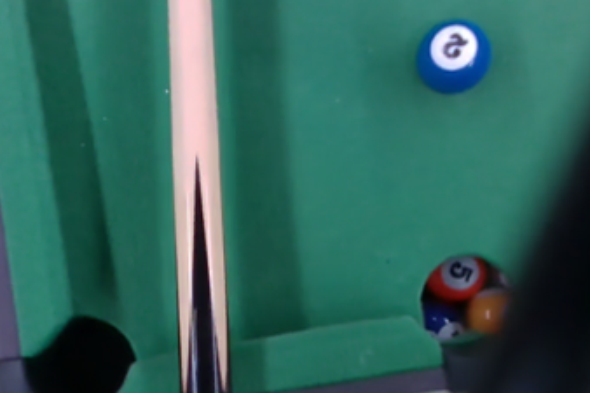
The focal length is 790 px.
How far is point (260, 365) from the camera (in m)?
0.28
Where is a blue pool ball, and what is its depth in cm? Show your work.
Position in the image: (454, 53)
Opposite edges: (418, 57), (491, 57)
Size in the image = 491 − 418 = 73 px
Real size ≈ 2.4 cm
Depth = focal length × real size ÷ size in the image = 790 × 2.4 ÷ 73 = 26.0 cm
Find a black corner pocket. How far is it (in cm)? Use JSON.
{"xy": [77, 372], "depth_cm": 28.9}
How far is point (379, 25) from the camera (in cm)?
29.2
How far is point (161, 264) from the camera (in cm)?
29.5
